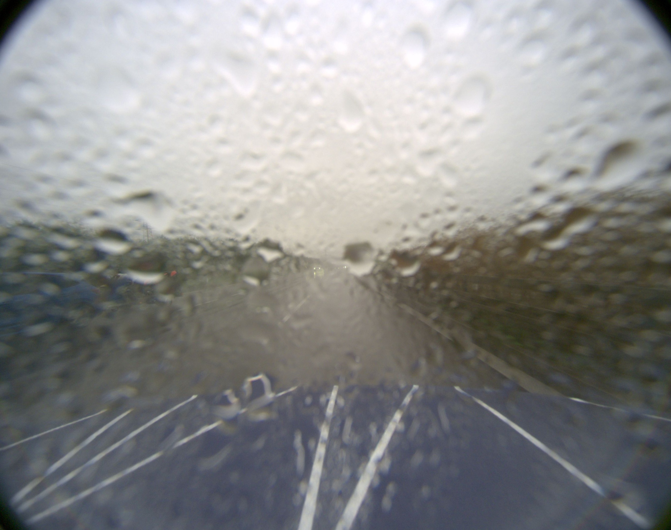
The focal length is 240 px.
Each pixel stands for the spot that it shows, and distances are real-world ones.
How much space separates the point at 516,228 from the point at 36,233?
2579 centimetres

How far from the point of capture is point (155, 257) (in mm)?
25136

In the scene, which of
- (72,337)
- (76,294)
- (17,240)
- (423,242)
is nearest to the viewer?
(72,337)

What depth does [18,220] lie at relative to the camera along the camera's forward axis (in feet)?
53.3

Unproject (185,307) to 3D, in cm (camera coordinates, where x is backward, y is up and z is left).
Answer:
(-976, -165, 627)

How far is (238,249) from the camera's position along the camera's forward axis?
42.0 m

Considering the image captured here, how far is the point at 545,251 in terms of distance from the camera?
4.20 meters

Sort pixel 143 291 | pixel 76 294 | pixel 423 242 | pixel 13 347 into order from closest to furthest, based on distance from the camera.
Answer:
pixel 13 347
pixel 76 294
pixel 143 291
pixel 423 242

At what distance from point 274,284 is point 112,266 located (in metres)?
13.4

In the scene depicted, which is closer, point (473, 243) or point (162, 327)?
point (473, 243)

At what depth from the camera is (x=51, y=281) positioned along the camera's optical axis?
5.78 metres

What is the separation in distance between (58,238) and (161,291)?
1369 cm

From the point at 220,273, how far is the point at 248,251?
50.1 ft

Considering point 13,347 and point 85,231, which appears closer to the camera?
point 13,347

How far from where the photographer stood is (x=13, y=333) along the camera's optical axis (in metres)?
4.93

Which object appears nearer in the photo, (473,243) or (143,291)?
(473,243)

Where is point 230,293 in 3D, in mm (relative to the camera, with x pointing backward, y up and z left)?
(-14847, -1608, 6723)

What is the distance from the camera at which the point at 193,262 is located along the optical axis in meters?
30.1

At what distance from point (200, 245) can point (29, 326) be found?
30524mm

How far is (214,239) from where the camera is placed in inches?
1453

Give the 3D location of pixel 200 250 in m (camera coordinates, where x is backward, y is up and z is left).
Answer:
(-33.06, 2.43, 19.08)

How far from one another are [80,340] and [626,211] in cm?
1065

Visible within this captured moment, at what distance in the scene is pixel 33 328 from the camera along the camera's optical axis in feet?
17.3
